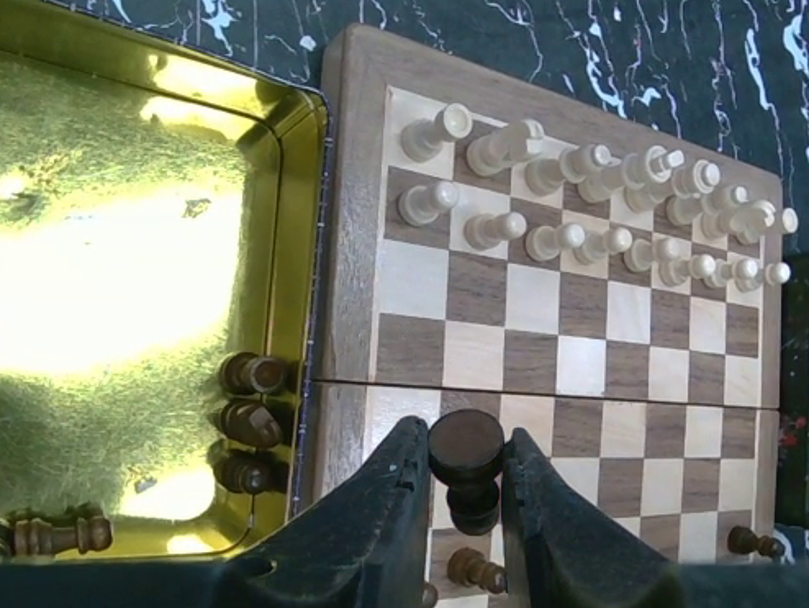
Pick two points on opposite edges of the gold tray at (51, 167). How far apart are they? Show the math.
Real span ≈ 15.9 cm
Opposite edges: (60, 9), (60, 512)
Span in pixels = 512 - 9 = 503 px
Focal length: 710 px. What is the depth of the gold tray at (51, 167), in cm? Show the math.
Distance from the camera = focal length · real span / span in pixels = 710 · 15.9 / 503 = 22.4 cm
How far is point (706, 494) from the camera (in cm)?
38.7
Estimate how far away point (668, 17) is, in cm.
41.6
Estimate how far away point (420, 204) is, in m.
0.280
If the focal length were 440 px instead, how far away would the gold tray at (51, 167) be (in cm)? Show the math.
Distance from the camera = focal length · real span / span in pixels = 440 · 15.9 / 503 = 13.9 cm
